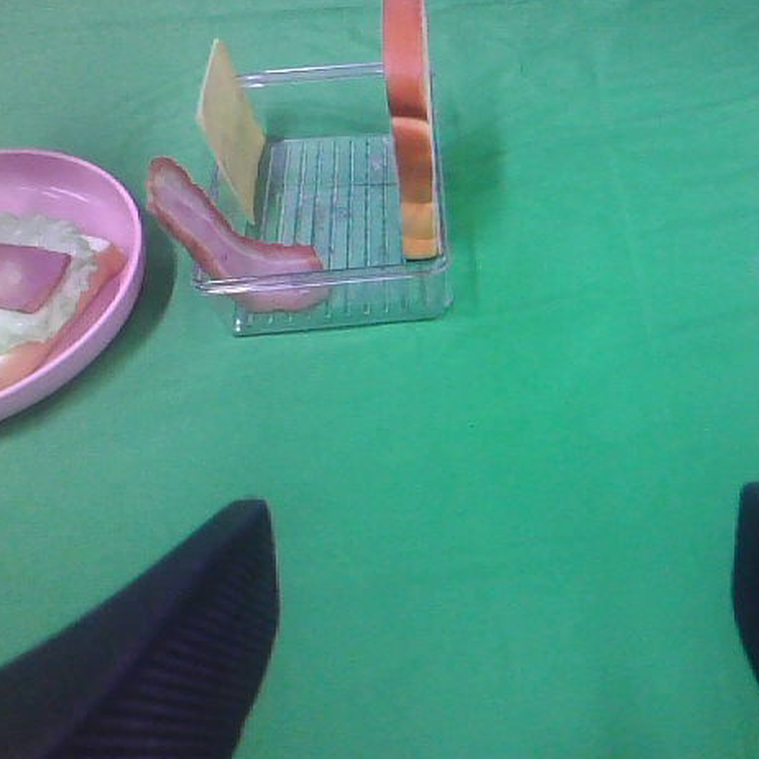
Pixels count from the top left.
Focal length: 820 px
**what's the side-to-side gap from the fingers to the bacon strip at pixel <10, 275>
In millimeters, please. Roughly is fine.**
255mm left, approximately.

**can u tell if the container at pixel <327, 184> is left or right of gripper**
Looks like left.

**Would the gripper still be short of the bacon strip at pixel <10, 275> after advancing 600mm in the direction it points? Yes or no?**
No

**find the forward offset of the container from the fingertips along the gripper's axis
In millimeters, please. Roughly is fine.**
That'd be 436mm.

